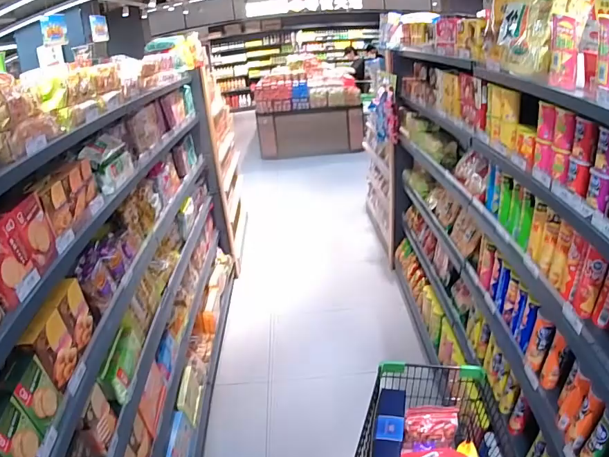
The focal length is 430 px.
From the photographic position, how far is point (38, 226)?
90.3cm

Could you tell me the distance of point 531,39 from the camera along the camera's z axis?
1045mm

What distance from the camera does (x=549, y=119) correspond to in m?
1.028

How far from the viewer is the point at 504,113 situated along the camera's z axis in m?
1.279

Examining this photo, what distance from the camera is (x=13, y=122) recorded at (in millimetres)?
844

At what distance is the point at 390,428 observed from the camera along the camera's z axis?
105.6 centimetres

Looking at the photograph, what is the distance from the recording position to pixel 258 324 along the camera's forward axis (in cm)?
258.1
